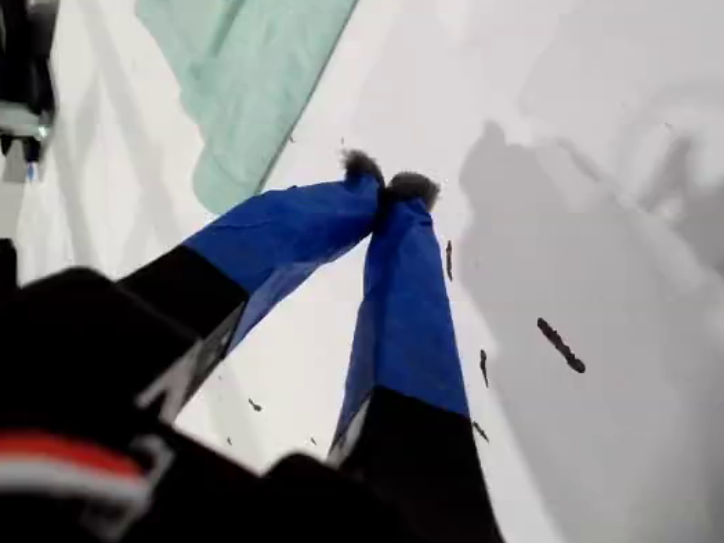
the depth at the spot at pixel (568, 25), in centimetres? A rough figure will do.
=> 15
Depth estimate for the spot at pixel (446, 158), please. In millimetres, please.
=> 177
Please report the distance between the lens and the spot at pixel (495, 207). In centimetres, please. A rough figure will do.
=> 17
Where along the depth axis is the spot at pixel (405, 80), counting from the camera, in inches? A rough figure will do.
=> 8
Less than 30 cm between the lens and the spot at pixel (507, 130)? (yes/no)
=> yes
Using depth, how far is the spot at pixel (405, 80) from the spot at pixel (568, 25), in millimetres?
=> 55
